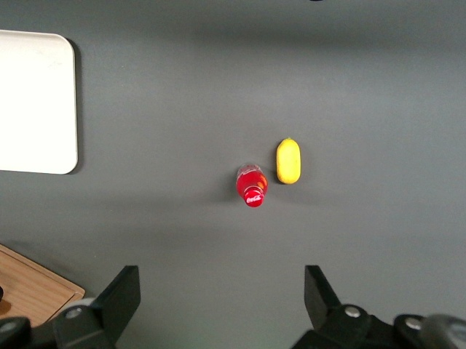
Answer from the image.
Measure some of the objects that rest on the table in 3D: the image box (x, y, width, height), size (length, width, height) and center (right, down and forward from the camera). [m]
red Coca-Cola bottle: [237, 164, 31, 43], [0.047, 0.042, 0.186], [0.031, 0.008, 0.484] m

